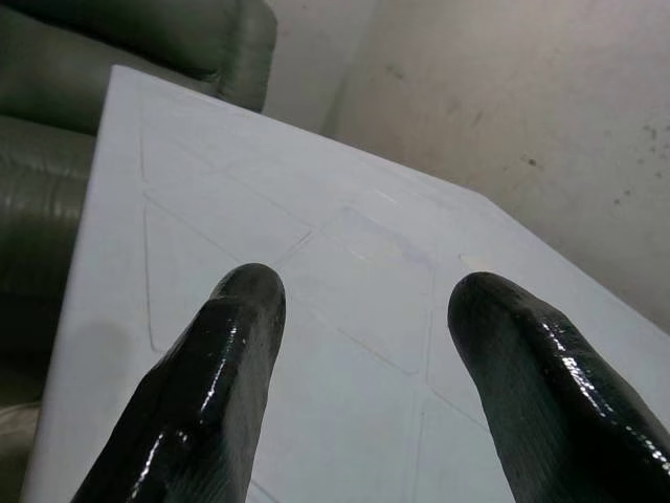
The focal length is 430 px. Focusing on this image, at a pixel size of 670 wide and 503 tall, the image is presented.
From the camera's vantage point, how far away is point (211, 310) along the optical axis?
0.07 metres

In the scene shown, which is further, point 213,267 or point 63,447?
point 213,267

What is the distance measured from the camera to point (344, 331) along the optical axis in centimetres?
25.9

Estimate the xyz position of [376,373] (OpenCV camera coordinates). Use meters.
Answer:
(0.020, 0.068, 0.235)

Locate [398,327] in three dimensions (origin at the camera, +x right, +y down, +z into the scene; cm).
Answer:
(4.0, 5.3, 29.1)

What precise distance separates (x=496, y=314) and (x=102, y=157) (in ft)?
1.10

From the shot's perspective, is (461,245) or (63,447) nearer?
(63,447)

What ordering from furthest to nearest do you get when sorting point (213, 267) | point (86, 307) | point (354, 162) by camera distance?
point (354, 162) > point (213, 267) > point (86, 307)

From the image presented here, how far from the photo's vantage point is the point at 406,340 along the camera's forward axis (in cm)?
28.1

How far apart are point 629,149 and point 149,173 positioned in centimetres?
90.9

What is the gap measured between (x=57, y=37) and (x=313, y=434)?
3.808ft

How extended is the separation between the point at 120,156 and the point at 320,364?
0.810 feet

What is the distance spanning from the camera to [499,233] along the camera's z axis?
0.73m

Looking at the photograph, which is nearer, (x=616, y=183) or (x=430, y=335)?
(x=430, y=335)

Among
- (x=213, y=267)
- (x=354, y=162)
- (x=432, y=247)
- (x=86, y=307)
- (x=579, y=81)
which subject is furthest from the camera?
(x=579, y=81)

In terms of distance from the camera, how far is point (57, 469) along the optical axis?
131 mm

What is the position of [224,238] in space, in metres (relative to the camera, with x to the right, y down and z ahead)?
(-0.081, -0.009, 0.297)

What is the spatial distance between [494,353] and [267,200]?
333 millimetres

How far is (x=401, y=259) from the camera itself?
40.8 centimetres

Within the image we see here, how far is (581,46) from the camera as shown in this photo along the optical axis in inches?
36.93

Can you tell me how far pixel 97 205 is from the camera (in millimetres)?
266

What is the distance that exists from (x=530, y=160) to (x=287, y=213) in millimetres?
806

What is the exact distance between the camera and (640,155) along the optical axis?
0.84 metres
